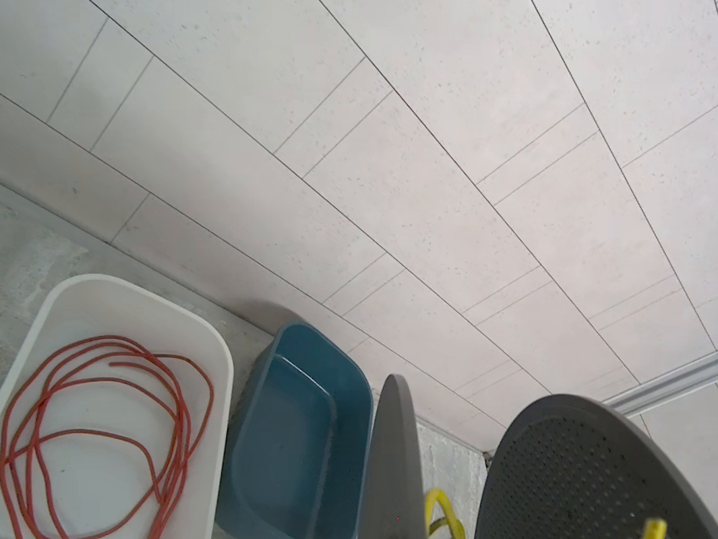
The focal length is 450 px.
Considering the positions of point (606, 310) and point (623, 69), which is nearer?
point (623, 69)

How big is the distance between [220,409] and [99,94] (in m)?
0.286

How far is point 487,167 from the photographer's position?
0.488 meters

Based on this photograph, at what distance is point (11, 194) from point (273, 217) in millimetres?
246

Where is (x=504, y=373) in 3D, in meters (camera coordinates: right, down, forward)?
(0.251, 0.169, 0.745)

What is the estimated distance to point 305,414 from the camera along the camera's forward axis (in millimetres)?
585

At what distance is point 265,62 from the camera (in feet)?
1.377

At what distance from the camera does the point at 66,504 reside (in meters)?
0.361

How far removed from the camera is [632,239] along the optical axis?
1.817 feet

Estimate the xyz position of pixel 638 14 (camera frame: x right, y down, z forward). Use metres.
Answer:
(0.245, -0.207, 0.387)

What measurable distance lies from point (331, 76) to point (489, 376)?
0.526 m

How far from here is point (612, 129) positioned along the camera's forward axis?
1.496ft

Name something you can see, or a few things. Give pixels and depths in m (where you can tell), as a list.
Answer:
- white bin (85, 305): 0.425 m
- coiled red wire (92, 467)
- blue bin (294, 488): 0.516 m

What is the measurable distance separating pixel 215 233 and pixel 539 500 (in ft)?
1.532

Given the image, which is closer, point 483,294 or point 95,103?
point 95,103

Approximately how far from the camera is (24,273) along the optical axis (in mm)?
438

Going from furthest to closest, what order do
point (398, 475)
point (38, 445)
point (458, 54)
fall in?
1. point (458, 54)
2. point (38, 445)
3. point (398, 475)

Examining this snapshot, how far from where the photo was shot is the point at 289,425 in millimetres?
558
